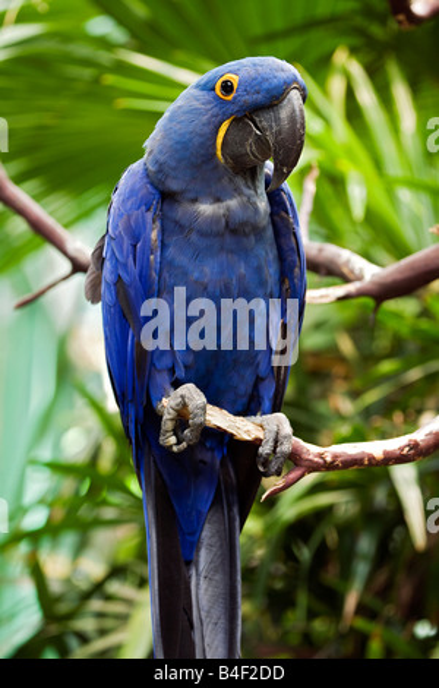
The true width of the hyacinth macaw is 21 centimetres.
